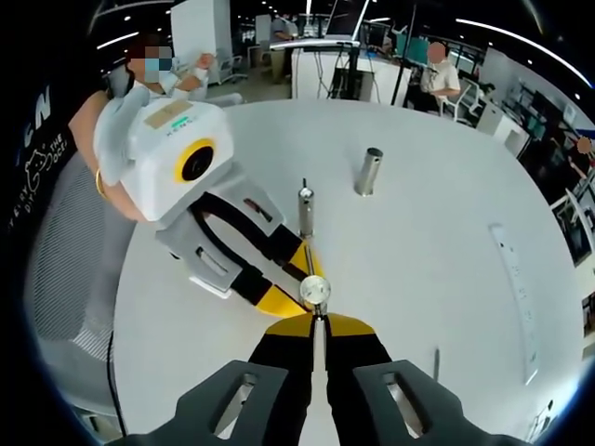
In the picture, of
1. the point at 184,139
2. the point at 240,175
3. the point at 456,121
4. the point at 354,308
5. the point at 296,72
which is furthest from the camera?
the point at 456,121

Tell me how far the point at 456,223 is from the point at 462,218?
0.024 meters

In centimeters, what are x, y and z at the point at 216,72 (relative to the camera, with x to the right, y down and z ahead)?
(-182.6, -301.4, 263.3)

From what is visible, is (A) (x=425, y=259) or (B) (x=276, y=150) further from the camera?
(B) (x=276, y=150)

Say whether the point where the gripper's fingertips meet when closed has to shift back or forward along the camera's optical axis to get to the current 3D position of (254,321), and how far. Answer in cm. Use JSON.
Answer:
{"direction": "forward", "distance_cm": 3.8}

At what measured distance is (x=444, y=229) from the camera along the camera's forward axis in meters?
0.226

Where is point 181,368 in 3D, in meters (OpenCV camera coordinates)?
(-0.127, 0.142, 0.125)

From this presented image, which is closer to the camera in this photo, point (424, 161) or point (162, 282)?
point (162, 282)

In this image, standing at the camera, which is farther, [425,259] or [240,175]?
[425,259]

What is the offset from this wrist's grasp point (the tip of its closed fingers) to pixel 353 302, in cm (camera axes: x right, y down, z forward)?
(3.9, 1.1, 5.0)

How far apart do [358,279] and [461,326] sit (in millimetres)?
143

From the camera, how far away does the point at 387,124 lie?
1.260 feet

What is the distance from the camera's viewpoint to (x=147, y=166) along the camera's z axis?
0.199ft

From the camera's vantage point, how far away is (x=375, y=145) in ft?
1.069

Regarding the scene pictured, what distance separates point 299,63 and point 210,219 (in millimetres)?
1828

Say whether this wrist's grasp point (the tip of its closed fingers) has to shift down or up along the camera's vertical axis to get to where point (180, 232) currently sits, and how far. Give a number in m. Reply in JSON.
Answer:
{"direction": "up", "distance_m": 0.058}

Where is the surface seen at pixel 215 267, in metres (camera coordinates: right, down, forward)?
(-0.063, 0.027, 0.118)

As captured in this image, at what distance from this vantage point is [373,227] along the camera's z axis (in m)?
0.225

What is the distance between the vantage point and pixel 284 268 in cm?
14.6

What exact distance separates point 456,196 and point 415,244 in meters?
0.152

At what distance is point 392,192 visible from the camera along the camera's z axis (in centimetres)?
25.8

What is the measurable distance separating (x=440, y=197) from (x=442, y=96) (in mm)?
2090

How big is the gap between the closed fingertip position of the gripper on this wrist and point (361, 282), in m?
0.078

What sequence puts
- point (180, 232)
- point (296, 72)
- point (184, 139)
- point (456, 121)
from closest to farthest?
point (184, 139) → point (180, 232) → point (296, 72) → point (456, 121)

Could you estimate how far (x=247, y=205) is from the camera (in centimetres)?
14.1

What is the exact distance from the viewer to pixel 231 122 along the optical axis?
1.238 feet
